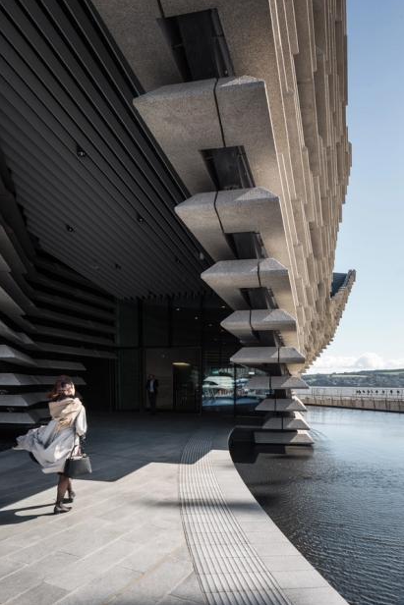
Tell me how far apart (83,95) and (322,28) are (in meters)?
3.86

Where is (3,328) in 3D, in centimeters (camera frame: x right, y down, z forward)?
(-499, 65, 1035)

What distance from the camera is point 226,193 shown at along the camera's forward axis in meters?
5.10

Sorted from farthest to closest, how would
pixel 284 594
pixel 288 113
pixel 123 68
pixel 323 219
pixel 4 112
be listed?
1. pixel 323 219
2. pixel 4 112
3. pixel 123 68
4. pixel 288 113
5. pixel 284 594

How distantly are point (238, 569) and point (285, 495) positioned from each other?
10.5 feet

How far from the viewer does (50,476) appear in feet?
22.3

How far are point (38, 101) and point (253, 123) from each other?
4.81 meters

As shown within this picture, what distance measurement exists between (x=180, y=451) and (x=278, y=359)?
304 cm

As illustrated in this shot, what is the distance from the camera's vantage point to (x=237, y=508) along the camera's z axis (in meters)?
5.01

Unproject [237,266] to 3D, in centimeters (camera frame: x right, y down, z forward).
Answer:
(56, -57, 656)

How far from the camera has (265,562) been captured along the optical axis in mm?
3451

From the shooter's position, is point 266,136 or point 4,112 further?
point 4,112

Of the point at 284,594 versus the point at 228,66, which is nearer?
the point at 284,594

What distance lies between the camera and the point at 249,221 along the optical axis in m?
5.34

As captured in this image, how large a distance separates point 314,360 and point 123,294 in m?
18.5

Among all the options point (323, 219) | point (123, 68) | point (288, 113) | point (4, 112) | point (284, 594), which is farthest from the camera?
point (323, 219)

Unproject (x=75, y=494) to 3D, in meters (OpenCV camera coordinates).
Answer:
(-1.73, 2.63, 5.63)

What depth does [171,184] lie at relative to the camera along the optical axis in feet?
30.6

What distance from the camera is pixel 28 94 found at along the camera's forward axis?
6.91 metres

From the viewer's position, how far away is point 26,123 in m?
7.70

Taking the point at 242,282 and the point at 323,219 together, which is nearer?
the point at 242,282

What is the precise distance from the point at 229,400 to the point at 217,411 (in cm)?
75

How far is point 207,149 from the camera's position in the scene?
471 centimetres
